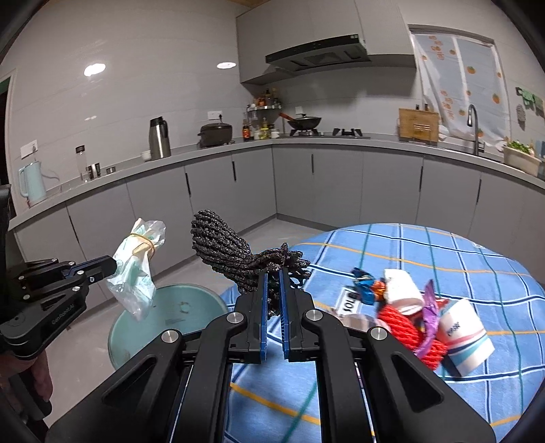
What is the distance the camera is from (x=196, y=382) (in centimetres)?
4.7

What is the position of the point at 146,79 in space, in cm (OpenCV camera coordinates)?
(-104.2, -122.4, 124.4)

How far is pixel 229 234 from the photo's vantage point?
17.2 centimetres

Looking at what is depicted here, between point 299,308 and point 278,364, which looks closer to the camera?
point 299,308

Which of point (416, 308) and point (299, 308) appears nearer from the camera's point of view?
point (299, 308)

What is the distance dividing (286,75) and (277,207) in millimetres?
1418

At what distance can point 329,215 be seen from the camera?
5.437 ft

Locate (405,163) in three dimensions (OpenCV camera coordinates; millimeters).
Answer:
(862, -382, 1100)

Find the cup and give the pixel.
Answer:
[465, 335]

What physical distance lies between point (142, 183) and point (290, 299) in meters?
1.23

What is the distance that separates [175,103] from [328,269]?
190.1 cm

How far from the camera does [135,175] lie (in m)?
0.99

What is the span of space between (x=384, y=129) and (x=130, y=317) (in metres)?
2.05

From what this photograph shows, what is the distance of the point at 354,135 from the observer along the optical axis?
4.766 ft

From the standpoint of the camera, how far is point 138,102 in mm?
1272

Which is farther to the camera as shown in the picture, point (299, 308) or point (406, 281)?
point (406, 281)

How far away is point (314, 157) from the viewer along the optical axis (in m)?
1.54

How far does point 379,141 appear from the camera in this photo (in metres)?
1.15
